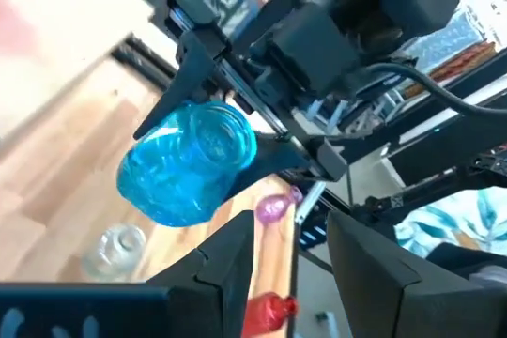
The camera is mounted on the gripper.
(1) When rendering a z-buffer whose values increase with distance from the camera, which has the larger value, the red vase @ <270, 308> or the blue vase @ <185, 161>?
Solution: The red vase.
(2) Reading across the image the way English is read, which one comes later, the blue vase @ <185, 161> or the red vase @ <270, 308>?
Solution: The red vase.
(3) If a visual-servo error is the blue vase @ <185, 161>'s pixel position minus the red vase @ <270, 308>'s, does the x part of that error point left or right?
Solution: Left.
